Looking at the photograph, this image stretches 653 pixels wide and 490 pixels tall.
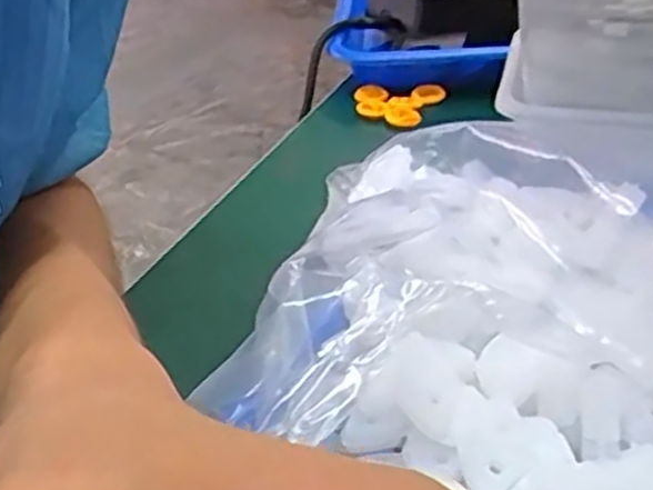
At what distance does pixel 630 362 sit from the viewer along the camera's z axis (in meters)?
0.253

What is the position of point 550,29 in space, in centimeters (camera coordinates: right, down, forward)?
(8.2, -8.0, 33.7)

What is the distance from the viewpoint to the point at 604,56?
0.343 metres

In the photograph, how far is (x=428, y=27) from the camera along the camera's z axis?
558 mm

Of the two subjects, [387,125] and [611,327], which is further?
[387,125]

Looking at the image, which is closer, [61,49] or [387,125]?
[61,49]

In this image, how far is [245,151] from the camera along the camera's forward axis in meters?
2.040

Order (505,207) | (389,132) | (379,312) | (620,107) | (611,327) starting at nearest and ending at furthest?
(379,312), (611,327), (505,207), (620,107), (389,132)

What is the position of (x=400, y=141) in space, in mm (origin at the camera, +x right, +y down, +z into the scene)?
(29, -42, 362)

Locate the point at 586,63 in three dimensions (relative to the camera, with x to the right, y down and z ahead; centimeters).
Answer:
(9.8, -6.9, 34.8)

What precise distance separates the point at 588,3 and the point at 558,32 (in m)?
0.015

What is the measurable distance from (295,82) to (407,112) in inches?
74.57

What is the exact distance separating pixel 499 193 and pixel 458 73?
22.4 cm

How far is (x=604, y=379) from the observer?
0.850ft

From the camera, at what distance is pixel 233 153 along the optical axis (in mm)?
2047

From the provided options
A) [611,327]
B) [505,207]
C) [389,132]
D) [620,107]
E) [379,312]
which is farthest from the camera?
[389,132]

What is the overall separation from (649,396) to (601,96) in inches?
5.42

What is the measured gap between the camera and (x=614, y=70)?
0.346m

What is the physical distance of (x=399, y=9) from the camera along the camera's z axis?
0.573 m

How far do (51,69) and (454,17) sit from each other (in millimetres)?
366

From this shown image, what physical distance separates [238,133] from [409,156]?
1.784m

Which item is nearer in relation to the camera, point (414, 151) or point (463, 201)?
point (463, 201)

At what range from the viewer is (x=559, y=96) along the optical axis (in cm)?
35.7
